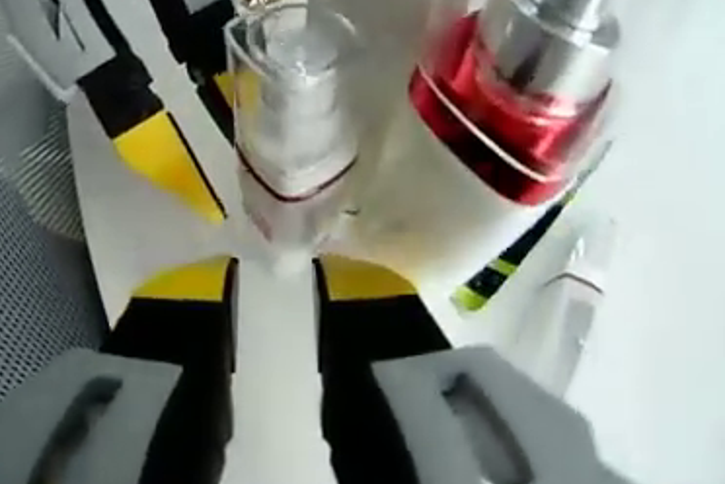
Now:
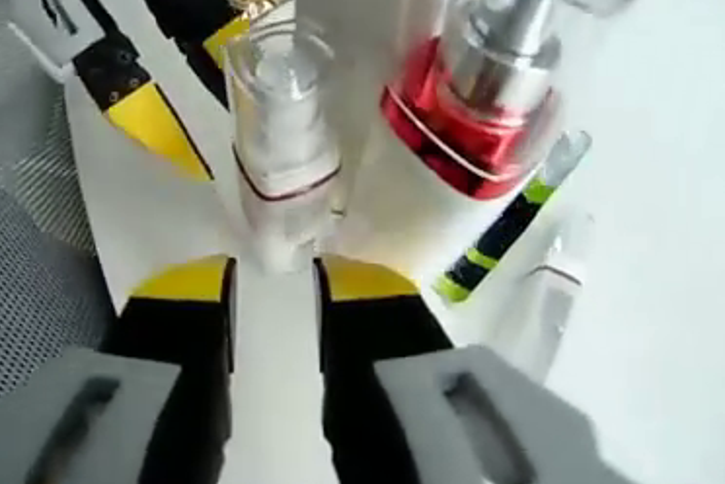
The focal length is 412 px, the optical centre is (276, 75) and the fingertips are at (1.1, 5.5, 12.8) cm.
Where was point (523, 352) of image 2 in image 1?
[542, 365]
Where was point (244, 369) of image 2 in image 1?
[246, 370]
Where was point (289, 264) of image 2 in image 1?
[298, 267]
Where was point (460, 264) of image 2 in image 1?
[482, 271]
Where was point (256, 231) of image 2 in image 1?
[263, 233]
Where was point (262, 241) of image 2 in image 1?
[269, 242]
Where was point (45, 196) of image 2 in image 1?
[47, 186]
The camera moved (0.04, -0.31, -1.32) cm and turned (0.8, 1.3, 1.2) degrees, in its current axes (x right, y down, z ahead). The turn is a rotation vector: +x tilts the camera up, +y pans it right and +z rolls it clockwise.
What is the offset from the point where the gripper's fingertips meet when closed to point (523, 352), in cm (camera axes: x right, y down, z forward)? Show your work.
Match in image 1: (542, 365)
Lens distortion: too large to triangulate
Estimated depth ≈ 11.3 cm
Right of the camera ≈ 9.8 cm
Down from the camera ≈ 11.0 cm
Offset = (right, down, depth) − fingertips = (9.8, 11.0, 11.3) − (1.1, 5.5, 12.8) = (8.7, 5.5, -1.5) cm
If I closed now, would that point be between the fingertips? no
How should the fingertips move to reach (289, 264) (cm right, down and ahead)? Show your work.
Match in image 1: (298, 267)
Lens distortion: too large to triangulate
Estimated depth ≈ 16.2 cm
Right of the camera ≈ 0.5 cm
Down from the camera ≈ 8.0 cm
Offset = (right, down, depth) − fingertips = (0.5, 8.0, 16.2) − (1.1, 5.5, 12.8) = (-0.6, 2.5, 3.4) cm
If I closed now, would that point be between the fingertips? no
